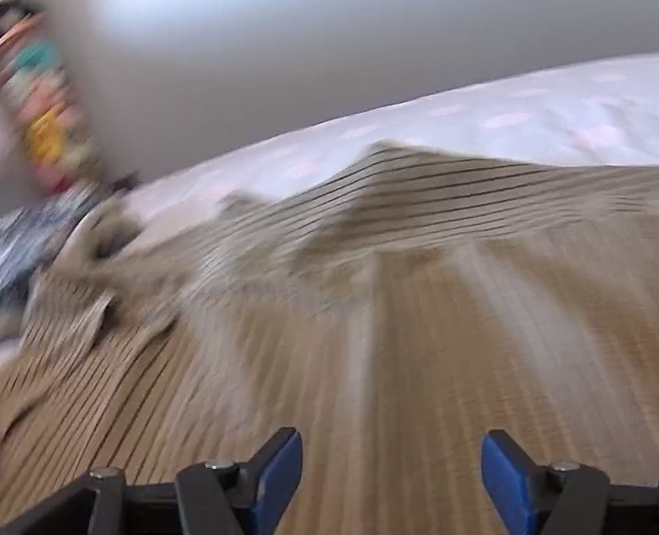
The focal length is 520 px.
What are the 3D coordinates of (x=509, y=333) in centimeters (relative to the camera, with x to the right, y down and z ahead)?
(10.8, 3.9, 30.0)

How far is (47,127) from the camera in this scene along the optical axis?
181.5 cm

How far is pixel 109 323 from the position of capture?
514mm

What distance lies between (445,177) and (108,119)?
192.0 centimetres

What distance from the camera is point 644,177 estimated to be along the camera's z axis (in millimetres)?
399

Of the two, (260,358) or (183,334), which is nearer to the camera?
(260,358)

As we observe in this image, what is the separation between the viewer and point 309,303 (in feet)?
1.381

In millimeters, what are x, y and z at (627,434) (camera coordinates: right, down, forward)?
(139, 77, 208)

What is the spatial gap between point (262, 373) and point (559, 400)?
0.209 m

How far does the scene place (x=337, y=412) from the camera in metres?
0.289

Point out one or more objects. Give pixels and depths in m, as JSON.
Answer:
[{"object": "striped shirt", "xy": [473, 348], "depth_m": 0.303}]

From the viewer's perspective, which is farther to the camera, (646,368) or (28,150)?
(28,150)

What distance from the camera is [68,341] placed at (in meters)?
0.508

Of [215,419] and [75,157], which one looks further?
[75,157]

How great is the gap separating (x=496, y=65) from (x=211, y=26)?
1012 mm

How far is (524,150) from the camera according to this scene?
0.615 meters

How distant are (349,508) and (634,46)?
5.918 ft

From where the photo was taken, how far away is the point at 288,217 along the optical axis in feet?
1.743
